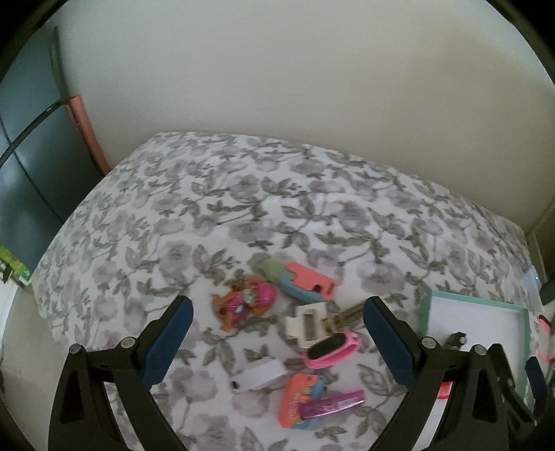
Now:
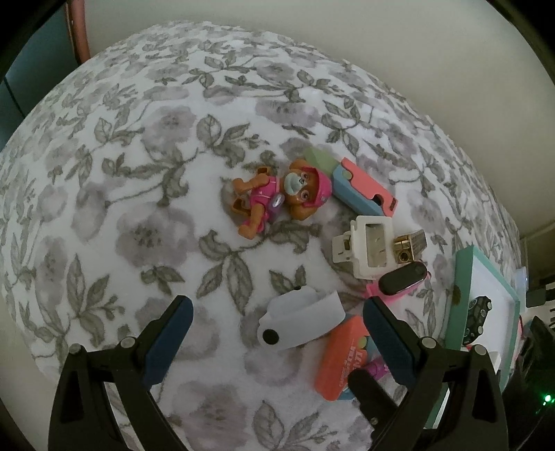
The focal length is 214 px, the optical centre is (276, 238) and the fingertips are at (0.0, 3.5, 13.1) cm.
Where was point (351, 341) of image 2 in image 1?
[294, 389]
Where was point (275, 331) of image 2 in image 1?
[237, 382]
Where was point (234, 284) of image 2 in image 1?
[223, 358]
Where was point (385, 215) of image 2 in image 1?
[322, 300]
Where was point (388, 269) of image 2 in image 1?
[318, 341]
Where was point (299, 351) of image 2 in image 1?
[267, 396]
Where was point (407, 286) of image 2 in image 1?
[327, 352]
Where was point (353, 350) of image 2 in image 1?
[297, 395]
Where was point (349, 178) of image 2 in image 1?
[292, 278]
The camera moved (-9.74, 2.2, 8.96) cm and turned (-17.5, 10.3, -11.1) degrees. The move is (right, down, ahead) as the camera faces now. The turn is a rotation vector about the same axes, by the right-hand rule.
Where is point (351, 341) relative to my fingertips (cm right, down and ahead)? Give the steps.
Same point in image 1: (294, 389)
Lens distortion: too large to triangulate
Depth by eye ≈ 13.5 cm
Right of the camera ≈ 5.4 cm
Down from the camera ≈ 7.5 cm
From the fingertips = (right, down, depth) − fingertips = (5.4, 7.5, 13.5) − (0.0, 3.5, 13.1) = (5.4, 4.0, 0.4) cm
If I closed now, would that point be between the fingertips? no
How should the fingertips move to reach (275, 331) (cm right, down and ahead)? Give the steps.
Same point in image 1: (237, 382)
Lens distortion: too large to triangulate
Depth by eye ≈ 11.2 cm
Right of the camera ≈ -0.1 cm
Down from the camera ≈ 5.2 cm
From the fingertips = (right, down, depth) − fingertips = (-0.1, 5.2, 11.2) − (0.0, 3.5, 13.1) = (-0.1, 1.7, -1.9) cm
If I closed now, would that point be between the fingertips? maybe
